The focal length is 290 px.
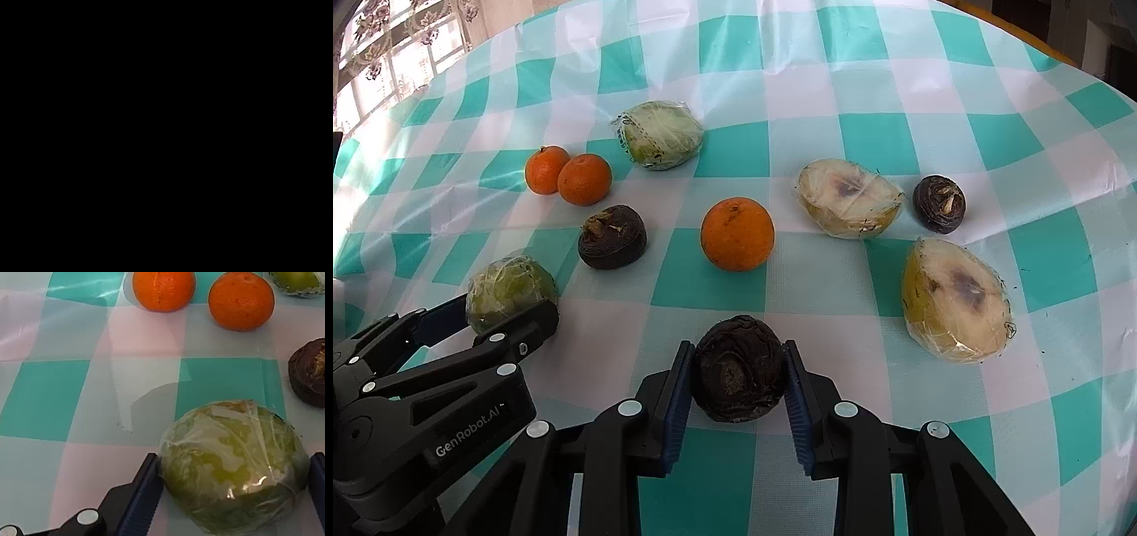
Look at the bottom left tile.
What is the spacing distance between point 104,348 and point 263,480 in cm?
13.4

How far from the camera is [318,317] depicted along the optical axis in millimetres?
179

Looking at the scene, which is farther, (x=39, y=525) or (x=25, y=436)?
(x=25, y=436)

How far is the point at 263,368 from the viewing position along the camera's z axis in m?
0.16

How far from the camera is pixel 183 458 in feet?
0.34

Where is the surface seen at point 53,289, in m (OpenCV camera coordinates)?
(-0.088, -0.083, 0.202)

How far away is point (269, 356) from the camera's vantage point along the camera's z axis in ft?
0.54

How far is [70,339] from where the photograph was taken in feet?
0.65

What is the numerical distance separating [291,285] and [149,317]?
0.336 ft

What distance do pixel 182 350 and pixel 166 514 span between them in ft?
0.32

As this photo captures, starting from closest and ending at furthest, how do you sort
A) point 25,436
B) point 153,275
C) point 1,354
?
point 25,436, point 153,275, point 1,354

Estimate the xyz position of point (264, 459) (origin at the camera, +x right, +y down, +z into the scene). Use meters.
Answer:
(0.034, 0.019, 0.094)

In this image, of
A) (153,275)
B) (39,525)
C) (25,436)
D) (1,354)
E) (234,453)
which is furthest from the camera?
(1,354)

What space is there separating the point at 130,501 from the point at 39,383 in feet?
0.39

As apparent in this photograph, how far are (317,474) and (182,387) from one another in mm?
86

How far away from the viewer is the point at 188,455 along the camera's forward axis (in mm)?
102

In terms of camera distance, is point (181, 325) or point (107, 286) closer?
point (181, 325)

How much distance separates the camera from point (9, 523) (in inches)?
5.04

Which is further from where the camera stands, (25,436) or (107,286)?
(107,286)

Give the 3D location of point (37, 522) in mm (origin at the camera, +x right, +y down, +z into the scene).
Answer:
(-64, 57, 127)

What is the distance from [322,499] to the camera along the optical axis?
0.292ft

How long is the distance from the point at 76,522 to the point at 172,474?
0.133ft

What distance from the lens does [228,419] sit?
107mm
